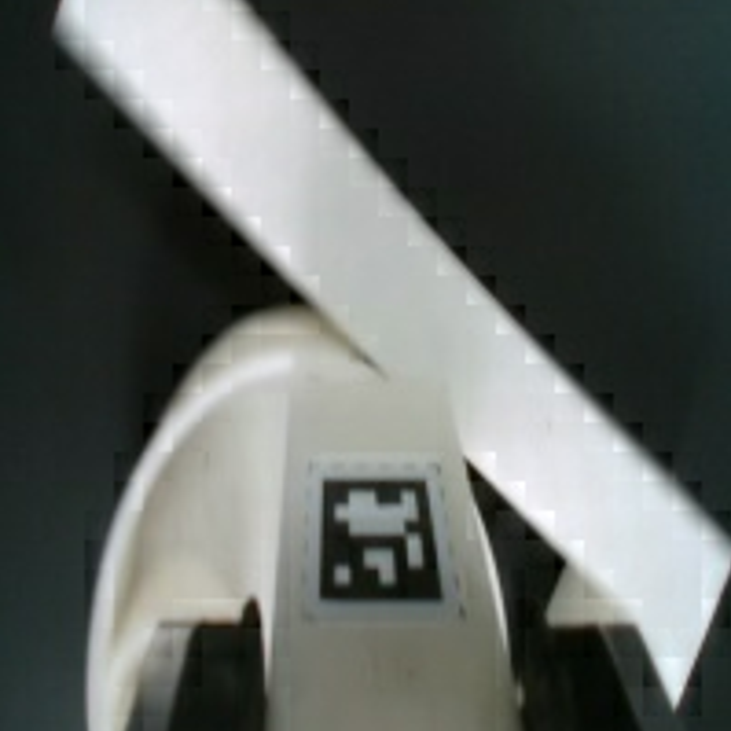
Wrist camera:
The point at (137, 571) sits 12 cm from the camera.
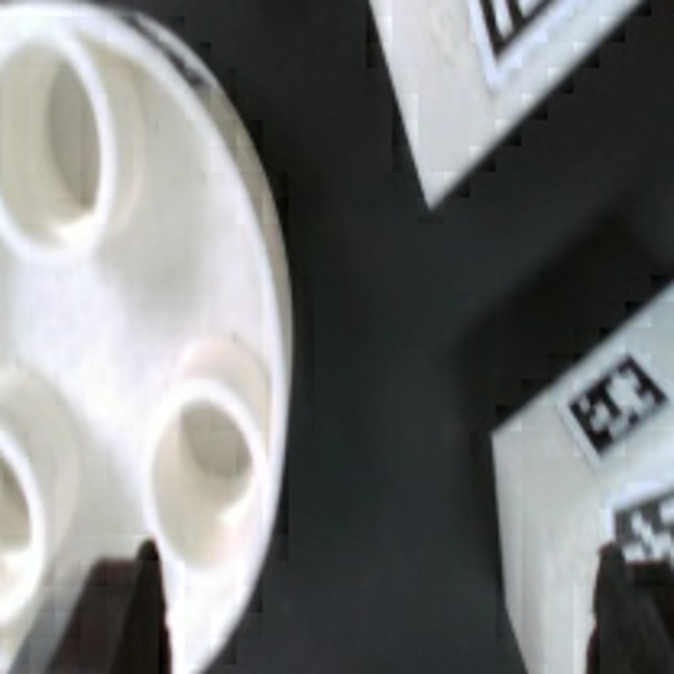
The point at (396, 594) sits 17 cm from the camera.
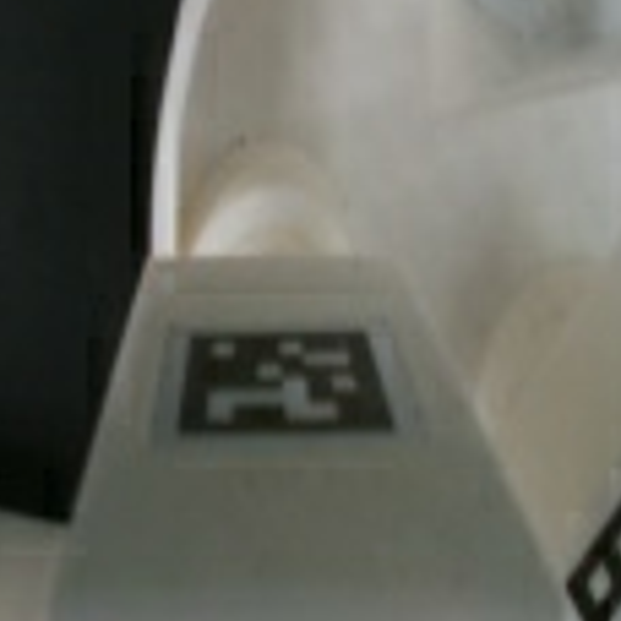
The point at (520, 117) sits 16 cm from the camera.
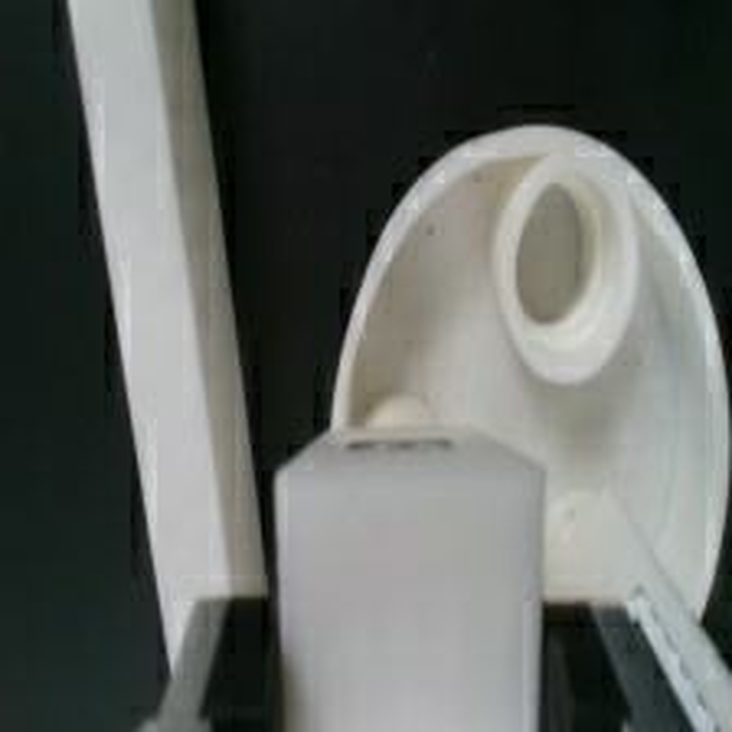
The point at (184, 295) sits 13 cm from the camera.
